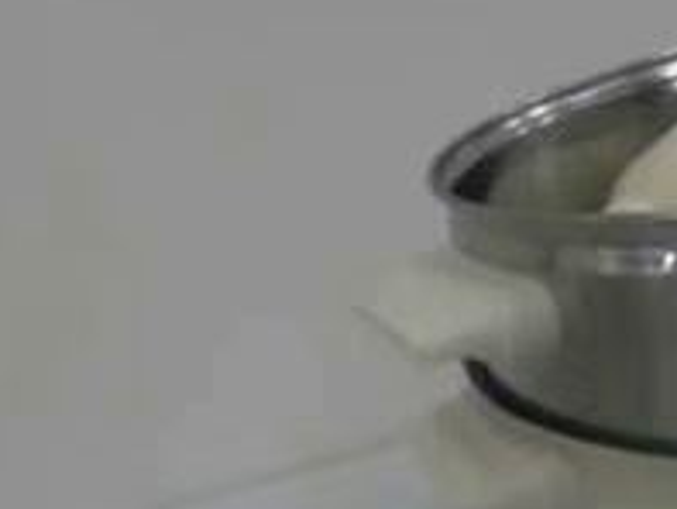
[request] From the camera's point of view, which is nearer: the spot at 575,73 or the spot at 644,87?
[reply] the spot at 644,87
[request] What's the distance to the spot at 286,235 from the camera position? (in centimetres)
[reply] about 69.3cm
[request] What is the true 3D distance from the spot at 245,91 to the spot at 599,355? (in centimetres)
[reply] about 37.0cm
[request] So how far is the spot at 575,73 from the spot at 39,362? (in centimetres)
[reply] about 36.8cm
[request] Along the viewing direction, how far away is the spot at 599,355? (in centimetres)
[reply] about 34.9cm
[request] Compared with the spot at 39,362, is the spot at 661,448 farther from the camera?
[reply] no
[request] Where along the depth axis is the spot at 245,91, counting from the camera? (in centimetres)
[reply] about 67.1cm
